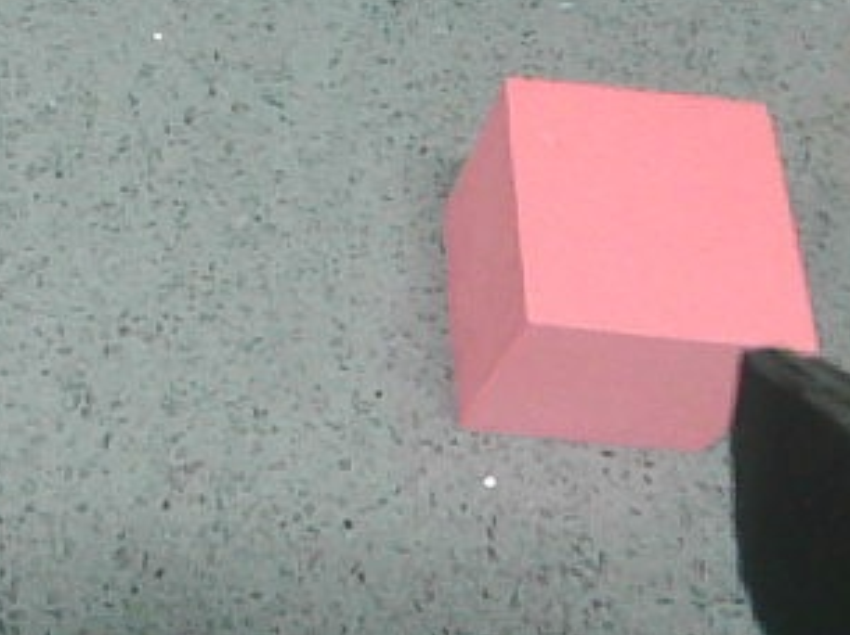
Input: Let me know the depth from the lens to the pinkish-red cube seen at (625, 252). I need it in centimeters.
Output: The z-distance from the camera to the pinkish-red cube seen at (625, 252) is 28.3cm.
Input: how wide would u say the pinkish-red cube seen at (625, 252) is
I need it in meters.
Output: To fit around the pinkish-red cube seen at (625, 252), the fingers should spread 0.084m.
